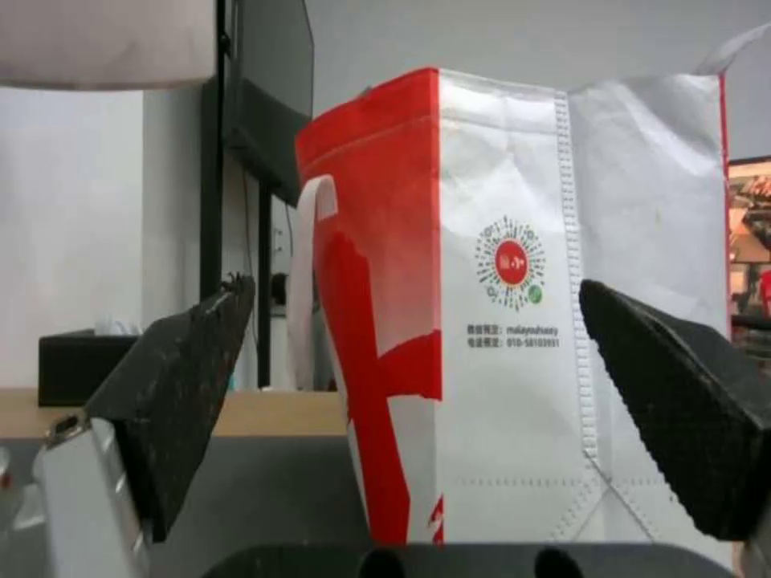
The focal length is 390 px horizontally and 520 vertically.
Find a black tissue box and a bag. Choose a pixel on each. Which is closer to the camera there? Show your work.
Black tissue box: at (76, 360), depth ≈ 70.5 cm
Bag: at (464, 197), depth ≈ 24.9 cm
Compare the depths: 24.9 < 70.5
Closer: bag
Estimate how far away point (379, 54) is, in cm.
279.3
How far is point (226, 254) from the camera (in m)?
1.131
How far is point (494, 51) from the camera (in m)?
2.831
